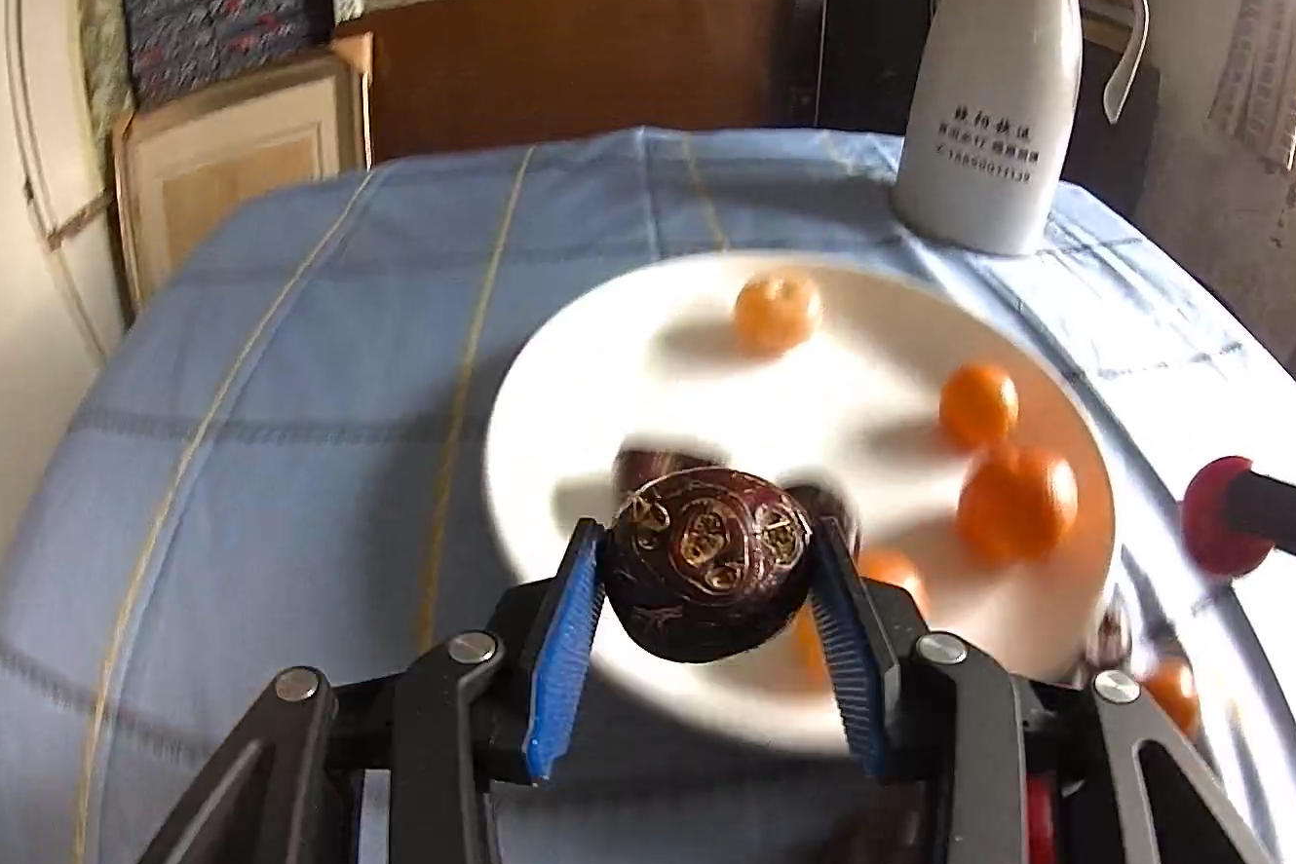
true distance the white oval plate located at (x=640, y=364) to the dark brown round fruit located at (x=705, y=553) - 0.185m
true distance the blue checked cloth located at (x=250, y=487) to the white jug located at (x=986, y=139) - 0.508m
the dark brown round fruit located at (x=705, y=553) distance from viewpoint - 0.105m
